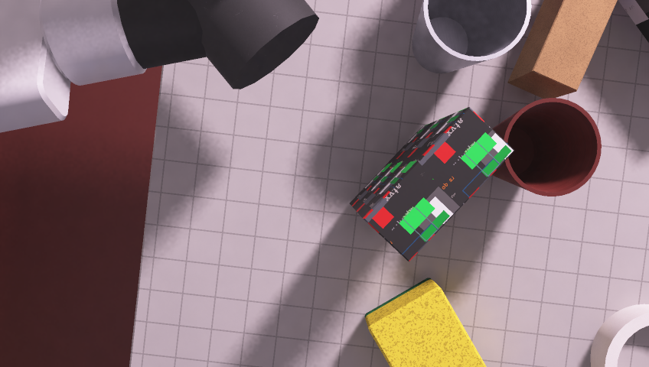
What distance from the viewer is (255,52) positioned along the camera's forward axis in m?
0.315

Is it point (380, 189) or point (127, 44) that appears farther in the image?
point (380, 189)

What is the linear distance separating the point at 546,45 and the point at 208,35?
0.261 m

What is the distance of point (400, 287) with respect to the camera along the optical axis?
0.467 metres

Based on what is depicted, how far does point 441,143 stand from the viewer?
0.316 metres

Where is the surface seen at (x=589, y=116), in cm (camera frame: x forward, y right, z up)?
(37.5, 19.2, 4.8)

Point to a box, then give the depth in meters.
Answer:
[431, 180], 0.316 meters

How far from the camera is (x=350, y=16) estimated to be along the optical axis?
0.460 m

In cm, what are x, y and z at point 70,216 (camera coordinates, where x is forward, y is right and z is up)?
(140.0, -68.7, -9.0)

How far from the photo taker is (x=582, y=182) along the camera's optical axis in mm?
376

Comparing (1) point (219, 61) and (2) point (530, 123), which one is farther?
(2) point (530, 123)

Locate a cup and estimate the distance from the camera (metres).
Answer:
(549, 147), 0.436 metres

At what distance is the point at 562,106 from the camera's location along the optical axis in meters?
0.381

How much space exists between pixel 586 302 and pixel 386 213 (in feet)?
0.872

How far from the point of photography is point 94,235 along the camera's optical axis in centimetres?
140.2

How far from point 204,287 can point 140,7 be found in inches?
9.81

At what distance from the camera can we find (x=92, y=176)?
1.398m

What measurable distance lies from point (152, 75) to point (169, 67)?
1005 mm

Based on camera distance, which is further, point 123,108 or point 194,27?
point 123,108
